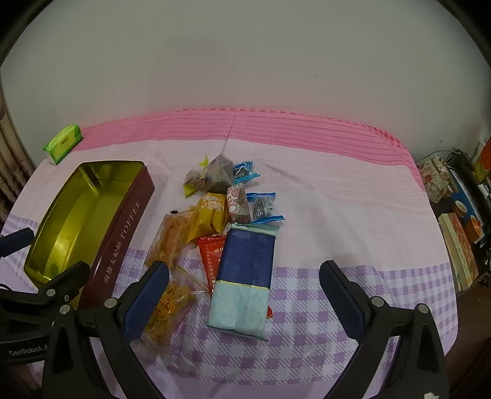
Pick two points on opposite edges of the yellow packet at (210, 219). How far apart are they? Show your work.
Physical size ≈ 3.6 cm
Opposite edges: (196, 215), (225, 223)
Size in the image = √((225 − 196)² + (223 − 215)²) = 30 px
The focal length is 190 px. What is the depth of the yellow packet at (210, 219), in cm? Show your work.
Distance from the camera = focal length × physical size / size in the image = 190 × 3.6 / 30 = 22.8 cm
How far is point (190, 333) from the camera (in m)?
0.159
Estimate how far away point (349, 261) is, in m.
0.213
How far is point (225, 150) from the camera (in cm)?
33.5
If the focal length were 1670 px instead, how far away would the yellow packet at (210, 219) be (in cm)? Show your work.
Distance from the camera = focal length × physical size / size in the image = 1670 × 3.6 / 30 = 200.4 cm
